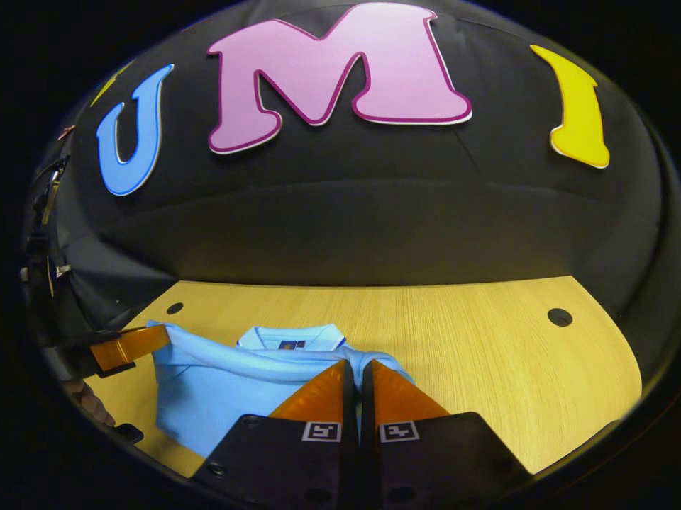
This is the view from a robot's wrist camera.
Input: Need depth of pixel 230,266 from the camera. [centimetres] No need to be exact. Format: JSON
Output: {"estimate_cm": 45}
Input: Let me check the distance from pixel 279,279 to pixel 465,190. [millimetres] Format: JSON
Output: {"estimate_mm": 388}
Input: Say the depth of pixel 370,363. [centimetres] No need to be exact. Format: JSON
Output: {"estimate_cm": 13}
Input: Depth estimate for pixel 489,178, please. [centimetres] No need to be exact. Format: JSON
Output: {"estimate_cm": 26}
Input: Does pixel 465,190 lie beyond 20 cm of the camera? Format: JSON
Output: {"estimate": true}
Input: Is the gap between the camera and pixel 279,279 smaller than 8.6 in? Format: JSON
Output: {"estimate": false}
